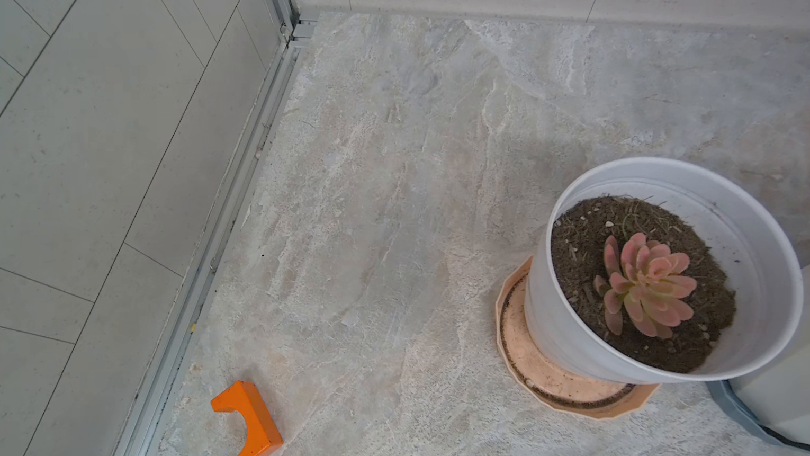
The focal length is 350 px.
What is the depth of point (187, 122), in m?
0.387
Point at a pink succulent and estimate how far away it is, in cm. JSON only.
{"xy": [646, 288], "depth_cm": 21.9}
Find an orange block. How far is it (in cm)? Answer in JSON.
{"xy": [240, 399], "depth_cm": 29.3}
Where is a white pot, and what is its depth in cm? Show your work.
Position in the image: (734, 224)
Edges: (652, 383), (683, 162)
Apparent span = √((683 − 652)² + (383 − 162)²) = 223 px
Actual span ≈ 13.4 cm
Distance from the camera = focal length × actual span / apparent span = 350 × 13.4 / 223 = 21.0 cm
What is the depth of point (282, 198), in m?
0.393
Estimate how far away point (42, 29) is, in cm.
24.8
